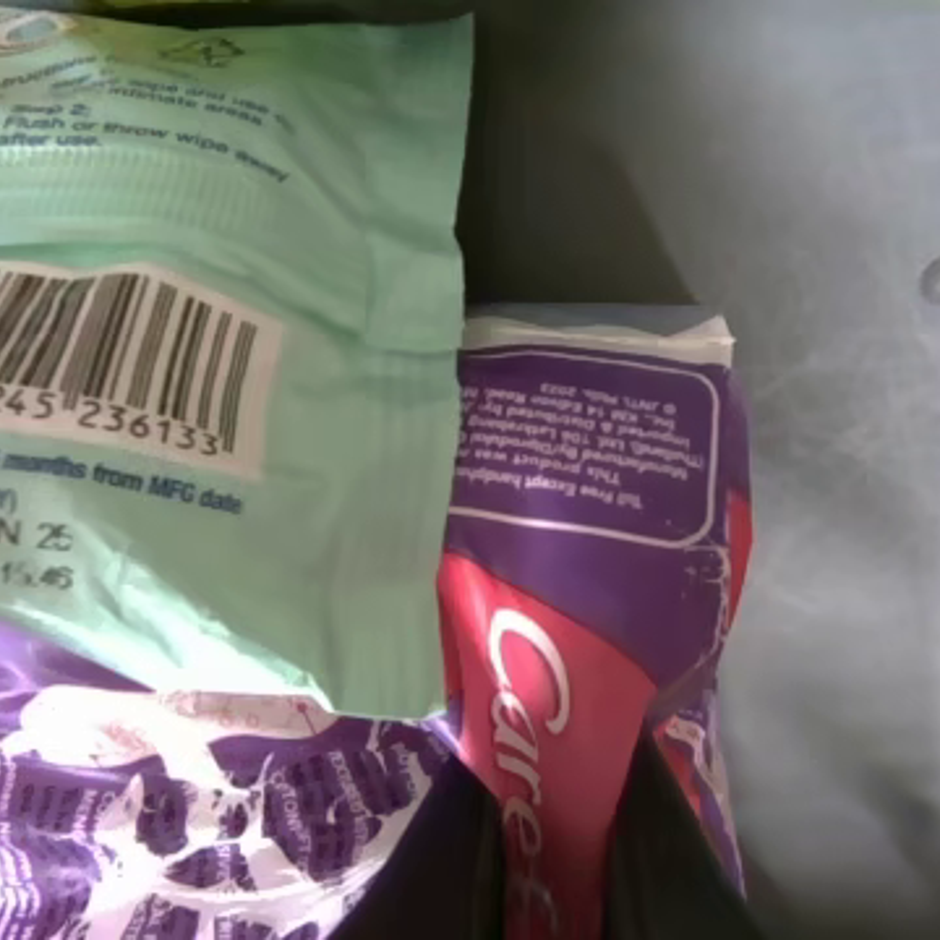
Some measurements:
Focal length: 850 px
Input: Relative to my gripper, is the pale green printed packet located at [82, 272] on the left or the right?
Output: Left for the pale green printed packet located at [82, 272].
